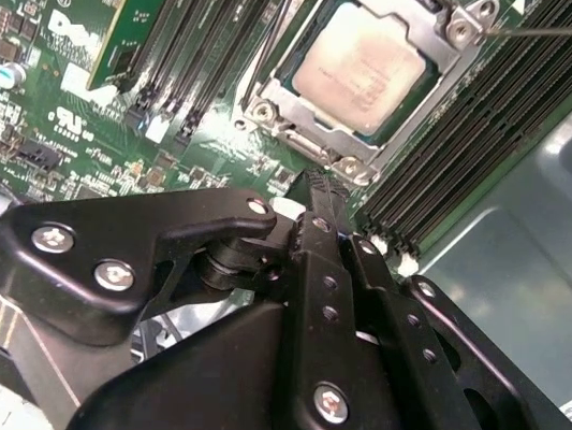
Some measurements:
Is the distance from the camera to the surface at 305,404 smaller than the distance from the camera to the surface at 205,115? Return a boolean. -> True
Distance of the cpu cover at pixel 459,31 from the lens, in centimetres? Digits only. -> 16.5
For this image, determine the depth of the thin locking lever rod at pixel 562,31. I need it in centimetres. Digits only. -> 16.5
So how far away from us is the surface at 81,210 in this picture, in centimetres? Digits only. -> 7.9
How far is the surface at 19,65 beyond the surface at 348,344 as seen from the camera, in centimetres? Digits only. -> 9.9
Distance from the thin locking lever rod at pixel 562,31 to the cpu cover at pixel 459,31, in centimetres? Digits only. -> 4.0
Give me the depth of the surface at 500,296. I need it in centimetres. Digits only. -> 17.6
